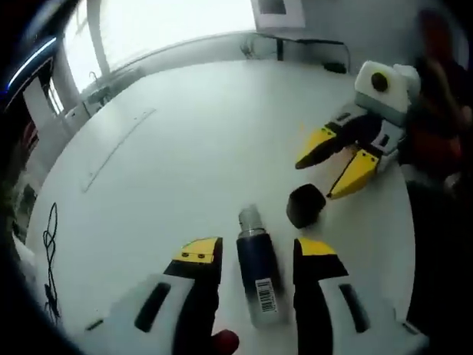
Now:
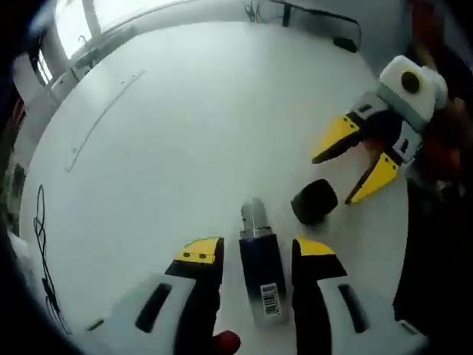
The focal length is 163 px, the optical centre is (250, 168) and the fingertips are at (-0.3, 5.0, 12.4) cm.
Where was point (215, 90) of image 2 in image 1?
[217, 122]
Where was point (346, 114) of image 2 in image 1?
[325, 125]
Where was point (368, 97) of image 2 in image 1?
[348, 107]
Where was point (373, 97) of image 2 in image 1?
[352, 107]
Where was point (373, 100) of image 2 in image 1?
[352, 109]
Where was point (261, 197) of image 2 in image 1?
[256, 203]
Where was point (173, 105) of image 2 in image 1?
[180, 138]
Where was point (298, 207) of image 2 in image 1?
[290, 210]
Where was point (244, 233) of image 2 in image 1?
[242, 234]
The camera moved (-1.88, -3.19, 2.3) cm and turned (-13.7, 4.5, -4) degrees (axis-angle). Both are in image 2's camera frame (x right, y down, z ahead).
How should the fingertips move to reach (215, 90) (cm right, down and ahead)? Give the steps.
Same point in image 1: (217, 122)
Lens distortion: too large to triangulate
Depth by eye ≈ 23.6 cm
Right of the camera ≈ -5.7 cm
Down from the camera ≈ -12.5 cm
From the fingertips = (right, down, depth) − fingertips = (-5.7, -12.5, 23.6) − (-0.3, 5.0, 12.4) = (-5.4, -17.5, 11.2) cm
Would the fingertips close on that exact spot? no
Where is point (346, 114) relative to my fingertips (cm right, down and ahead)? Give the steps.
Same point in image 1: (325, 125)
Lens distortion: too large to triangulate
Depth by eye ≈ 13.2 cm
Right of the camera ≈ 9.4 cm
Down from the camera ≈ -5.2 cm
From the fingertips = (right, down, depth) − fingertips = (9.4, -5.2, 13.2) − (-0.3, 5.0, 12.4) = (9.7, -10.2, 0.8) cm
Would the fingertips close on that exact spot? no
